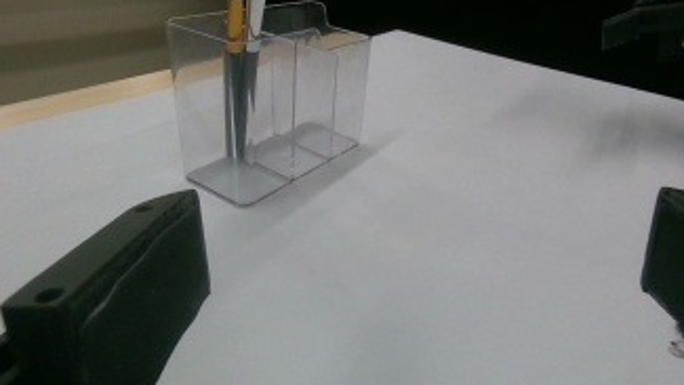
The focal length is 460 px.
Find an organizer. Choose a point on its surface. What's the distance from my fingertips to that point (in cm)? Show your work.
Where the fingertips would meet: pixel (418, 207), depth ≈ 11.4 cm
Organizer: pixel (268, 95), depth ≈ 25.6 cm
Forward = object depth − fingertip depth = 25.6 − 11.4 = 14.2 cm
Right of the fingertips ≈ -7.2 cm
Down from the fingertips ≈ -5.3 cm
Distance = √(forward² + right² + down²) = √(14.2² + (-7.2)² + (-5.3)²) = 16.8 cm
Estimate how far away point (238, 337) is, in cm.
19.5
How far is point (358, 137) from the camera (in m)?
0.365
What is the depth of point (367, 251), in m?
0.255
